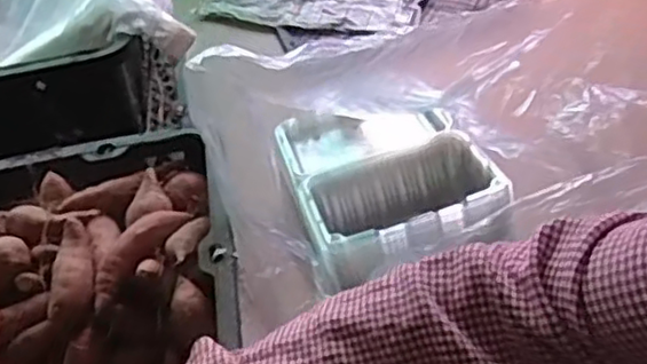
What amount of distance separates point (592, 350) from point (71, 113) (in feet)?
2.478

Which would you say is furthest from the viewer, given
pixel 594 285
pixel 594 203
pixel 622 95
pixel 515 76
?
pixel 515 76

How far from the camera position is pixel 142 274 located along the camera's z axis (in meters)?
0.604

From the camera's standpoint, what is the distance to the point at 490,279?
0.368m

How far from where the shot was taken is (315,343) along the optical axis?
1.306 feet

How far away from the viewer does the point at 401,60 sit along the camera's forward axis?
76.5cm

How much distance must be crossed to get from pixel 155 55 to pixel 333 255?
452 mm

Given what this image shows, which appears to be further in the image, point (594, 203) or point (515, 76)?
point (515, 76)

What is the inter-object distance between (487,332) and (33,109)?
0.717 m

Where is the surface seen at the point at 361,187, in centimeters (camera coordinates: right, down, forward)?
(3.8, 0.5, 73.1)

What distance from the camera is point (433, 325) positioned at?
373mm

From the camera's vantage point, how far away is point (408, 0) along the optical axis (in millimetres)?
1481

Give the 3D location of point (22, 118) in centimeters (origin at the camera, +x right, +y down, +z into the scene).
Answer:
(-36.7, -7.7, 92.6)

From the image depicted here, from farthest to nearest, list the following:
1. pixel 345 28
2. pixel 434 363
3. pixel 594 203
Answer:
pixel 345 28 → pixel 594 203 → pixel 434 363

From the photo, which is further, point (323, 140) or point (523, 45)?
point (323, 140)

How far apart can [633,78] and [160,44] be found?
54.4cm

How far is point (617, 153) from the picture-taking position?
620 mm

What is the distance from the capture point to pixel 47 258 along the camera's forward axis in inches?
25.38

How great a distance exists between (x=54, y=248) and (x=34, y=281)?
0.112 feet

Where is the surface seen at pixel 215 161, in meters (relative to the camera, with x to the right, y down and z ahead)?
(-0.089, -0.016, 0.620)

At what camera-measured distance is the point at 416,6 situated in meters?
1.459

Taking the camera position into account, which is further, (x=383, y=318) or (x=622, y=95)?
(x=622, y=95)

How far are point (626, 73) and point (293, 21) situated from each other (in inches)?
36.05
